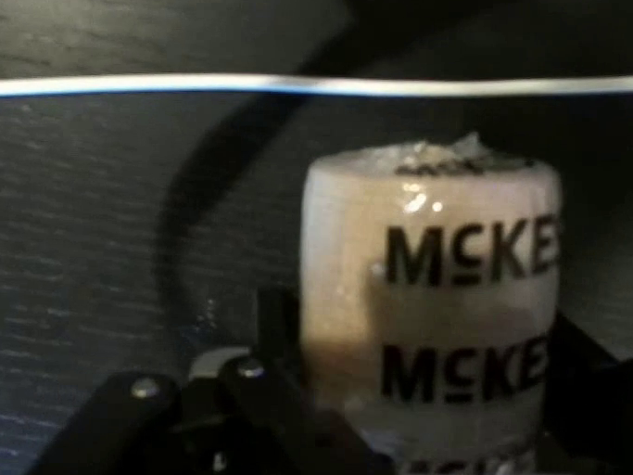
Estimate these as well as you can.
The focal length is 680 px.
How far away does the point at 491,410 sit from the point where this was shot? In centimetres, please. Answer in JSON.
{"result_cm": 13.1}
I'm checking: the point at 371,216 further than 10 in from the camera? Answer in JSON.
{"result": false}
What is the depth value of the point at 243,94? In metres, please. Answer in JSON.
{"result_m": 0.162}
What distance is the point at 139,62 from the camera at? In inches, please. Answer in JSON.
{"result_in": 6.3}
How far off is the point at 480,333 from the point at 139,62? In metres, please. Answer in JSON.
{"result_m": 0.099}
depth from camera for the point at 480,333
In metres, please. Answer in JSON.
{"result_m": 0.127}
